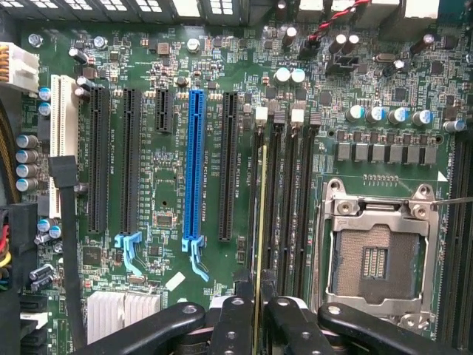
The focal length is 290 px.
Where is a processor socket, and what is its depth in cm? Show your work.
Location: (377, 256)
Endpoints: (318, 251), (436, 259)
Size in the image = sqrt((436 - 318)^2 + (259 - 251)^2) = 118 px
Real size ≈ 7.5 cm
Depth = focal length * real size / size in the image = 290 * 7.5 / 118 = 18.4 cm
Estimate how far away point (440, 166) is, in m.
0.180
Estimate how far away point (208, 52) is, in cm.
18.0
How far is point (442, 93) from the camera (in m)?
0.178
